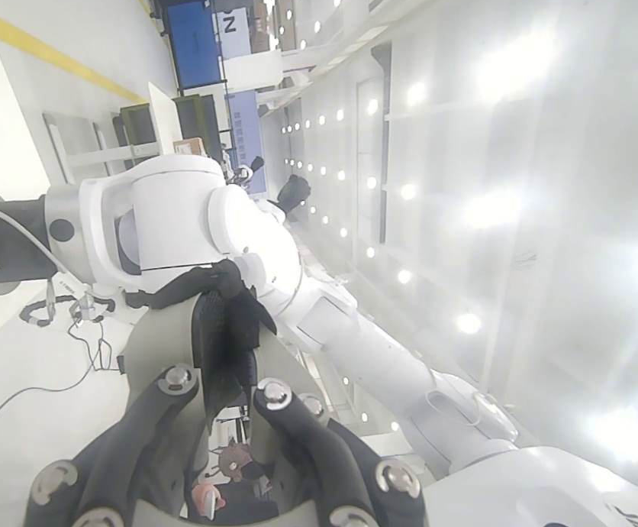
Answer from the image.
Along the viewing direction, how far away is pixel [320, 12]? (Unit: m) Leave out the unit. -> 6.45
For this photo, is pixel [448, 250] or pixel [541, 208] closer to the camera? -> pixel [541, 208]
is pixel [88, 325] behind pixel [122, 79] depth-wise
(yes/no) -> No
Depth estimate for pixel [186, 3], please. (Unit: m) Leave out the unit. -> 5.08
From where this photo was taken, how far away is pixel [263, 17]? (Unit: m) Leave out the unit. -> 5.92
